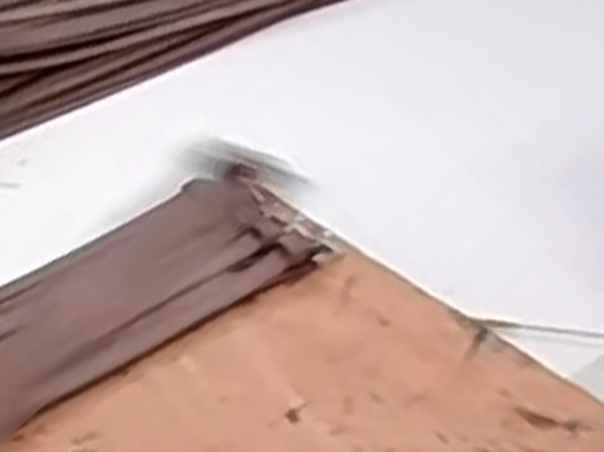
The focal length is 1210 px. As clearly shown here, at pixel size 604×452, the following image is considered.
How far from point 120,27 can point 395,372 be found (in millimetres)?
534

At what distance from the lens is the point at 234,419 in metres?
0.542

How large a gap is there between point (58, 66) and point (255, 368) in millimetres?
463

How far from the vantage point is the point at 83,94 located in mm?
937

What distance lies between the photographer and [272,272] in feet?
2.026

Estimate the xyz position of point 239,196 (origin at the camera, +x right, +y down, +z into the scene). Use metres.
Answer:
(-0.033, -0.016, 0.659)

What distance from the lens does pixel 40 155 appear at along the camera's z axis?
2.822ft

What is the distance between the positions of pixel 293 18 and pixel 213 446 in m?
0.512

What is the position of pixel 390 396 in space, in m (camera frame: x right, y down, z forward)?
(0.039, 0.075, 0.534)

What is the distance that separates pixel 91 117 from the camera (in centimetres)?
90.1

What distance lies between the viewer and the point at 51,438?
1.805ft

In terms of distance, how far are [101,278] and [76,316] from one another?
2.8 cm

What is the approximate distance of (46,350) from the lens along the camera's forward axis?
1.950 ft

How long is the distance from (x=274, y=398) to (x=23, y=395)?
117 millimetres

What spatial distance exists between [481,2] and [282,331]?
0.411 metres

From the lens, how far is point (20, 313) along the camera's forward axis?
616mm

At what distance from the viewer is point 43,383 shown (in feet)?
1.894

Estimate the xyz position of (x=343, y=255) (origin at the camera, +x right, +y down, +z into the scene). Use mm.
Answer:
(21, 15, 628)
